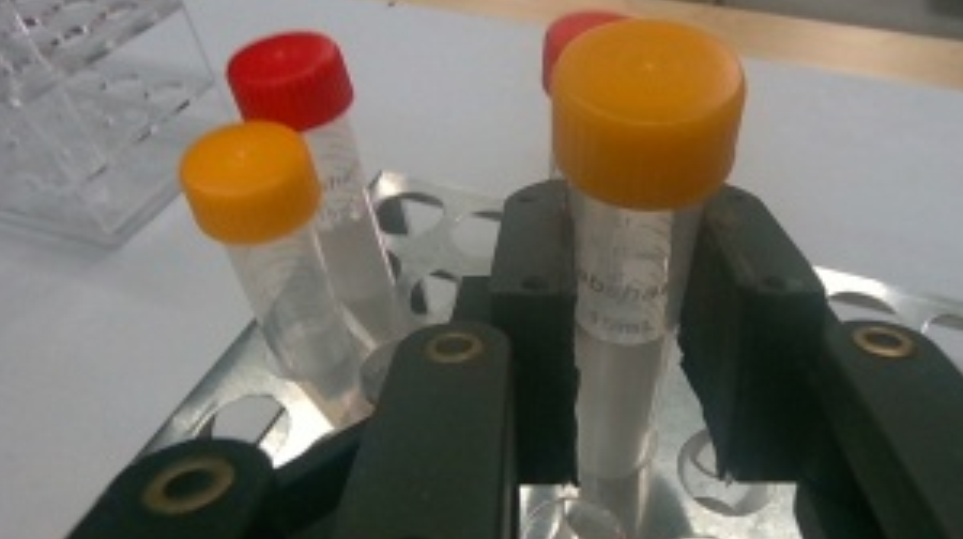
1. After rotating the image a quarter turn to the left, would the red cap at (287, 72) sit above or below the orange-capped tube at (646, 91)?
[A] above
[B] below
B
2. If a finger tracing straight across the picture must touch the red cap at (287, 72) before the orange-capped tube, does it start from the left or right?
[A] left
[B] right
A
3. Suppose a cable pulls the red cap at (287, 72) and the orange-capped tube toward the lens at the same speed. Does the red cap at (287, 72) arrive first?
[A] yes
[B] no
B
